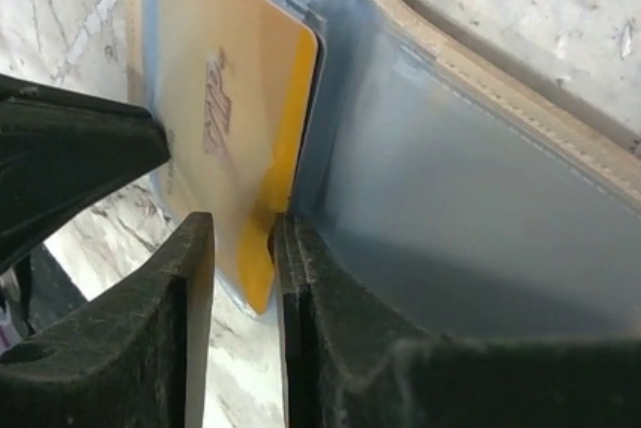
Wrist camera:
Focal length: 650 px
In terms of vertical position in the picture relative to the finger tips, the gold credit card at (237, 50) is further up.
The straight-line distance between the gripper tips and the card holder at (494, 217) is 58 millimeters.
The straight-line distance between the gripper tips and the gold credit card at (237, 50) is 40 millimeters.
